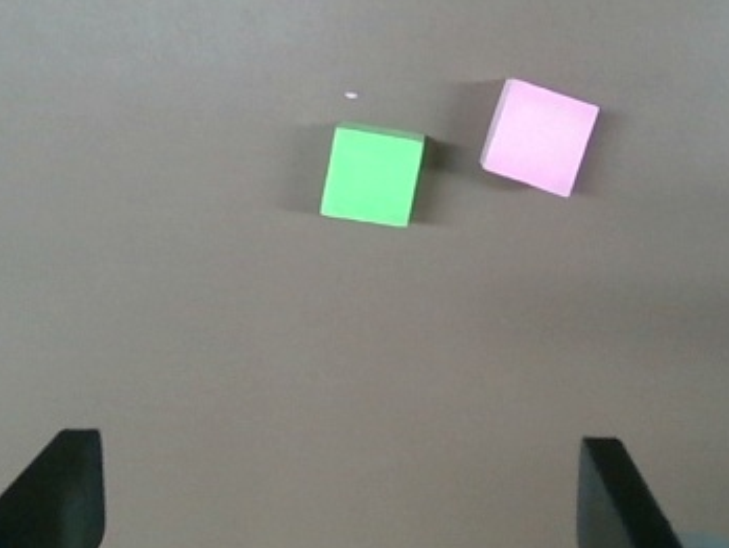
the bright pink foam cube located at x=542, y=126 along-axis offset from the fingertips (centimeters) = 37.7
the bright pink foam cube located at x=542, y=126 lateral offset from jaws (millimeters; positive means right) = +108
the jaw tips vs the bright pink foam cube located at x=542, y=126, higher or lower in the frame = lower
